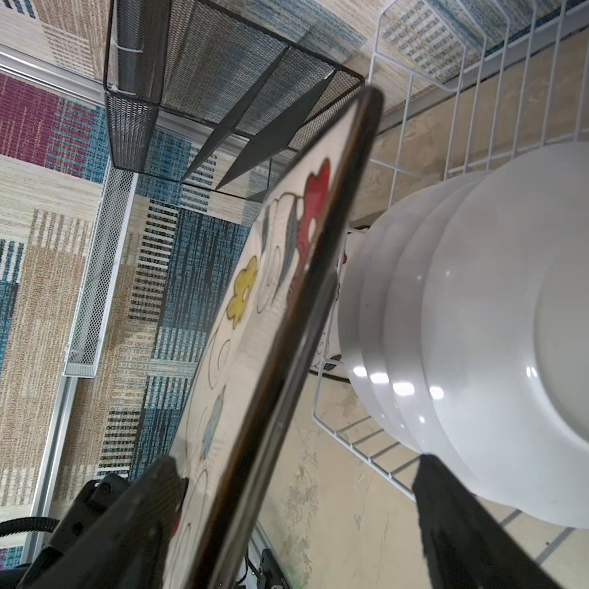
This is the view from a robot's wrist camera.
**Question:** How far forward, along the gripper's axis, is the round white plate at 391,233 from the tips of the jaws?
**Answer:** 15.2 cm from the fingertips.

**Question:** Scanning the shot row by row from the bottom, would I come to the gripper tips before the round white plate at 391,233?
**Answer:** Yes.

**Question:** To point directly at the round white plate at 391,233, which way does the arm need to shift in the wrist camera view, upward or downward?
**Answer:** Up, in its own frame.

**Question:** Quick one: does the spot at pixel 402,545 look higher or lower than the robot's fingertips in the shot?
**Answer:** In the shot, the spot at pixel 402,545 appears lower than the robot's fingertips.

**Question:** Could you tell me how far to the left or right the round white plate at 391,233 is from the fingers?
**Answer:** It's 6.5 cm right.

